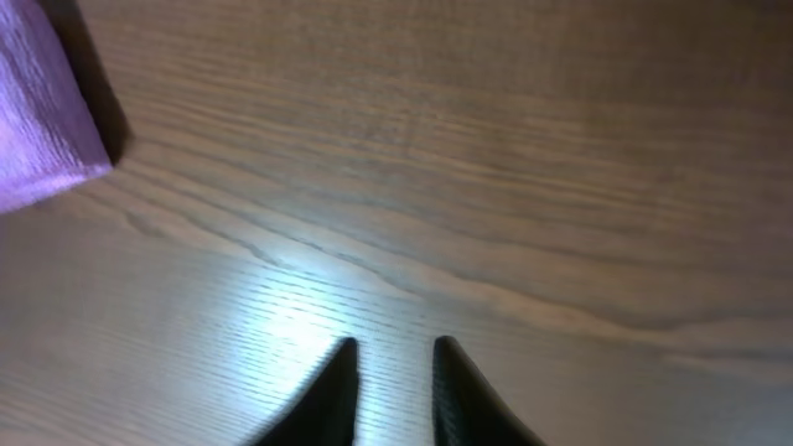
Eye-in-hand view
As viewed from the wrist camera, by how much is the mauve cloth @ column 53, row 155 above or below the gripper's line? Measure in centimetres. 1.0 cm up.
Looking at the image, how far left or right of the fingertips is the mauve cloth? Measure in centimetres. 19.7 cm to the left.
how far ahead of the gripper tips is the mauve cloth along its axis
Measure in centimetres. Approximately 15.1 cm.
